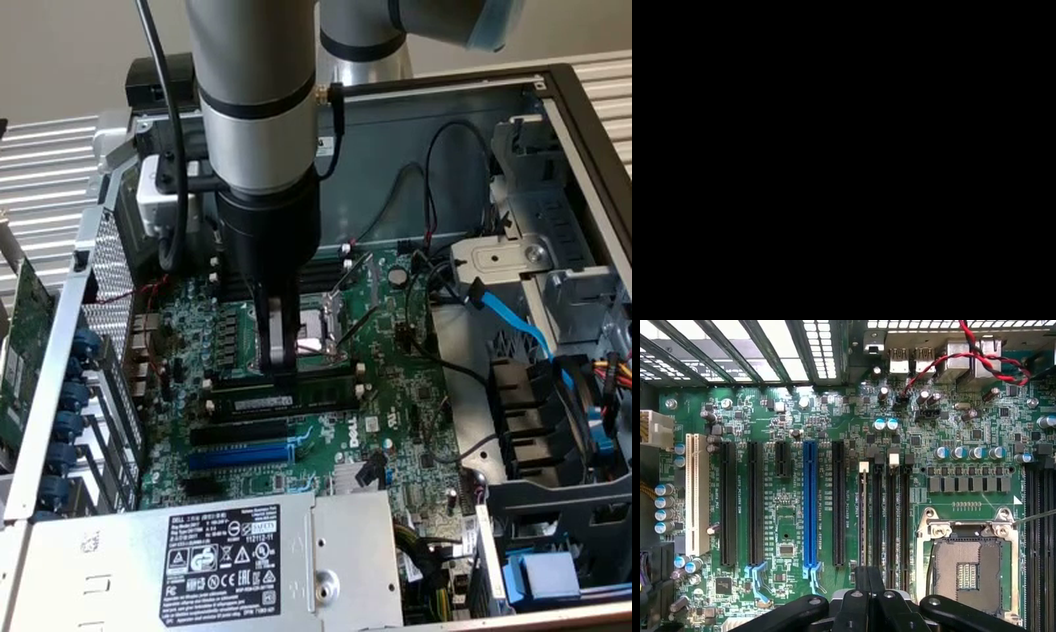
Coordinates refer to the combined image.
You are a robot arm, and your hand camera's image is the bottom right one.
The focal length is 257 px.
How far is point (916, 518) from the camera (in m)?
0.191
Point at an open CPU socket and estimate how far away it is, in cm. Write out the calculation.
Pixel: (968, 563)
Edges: (916, 565), (1018, 565)
Size in pixels = 1018 - 916 = 102 px
True size: about 7.8 cm
Depth = focal length * true size / size in pixels = 257 * 7.8 / 102 = 19.7 cm
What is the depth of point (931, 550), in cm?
18.9
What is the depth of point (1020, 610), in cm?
18.9
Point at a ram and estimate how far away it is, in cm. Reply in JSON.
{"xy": [864, 516], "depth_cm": 18.5}
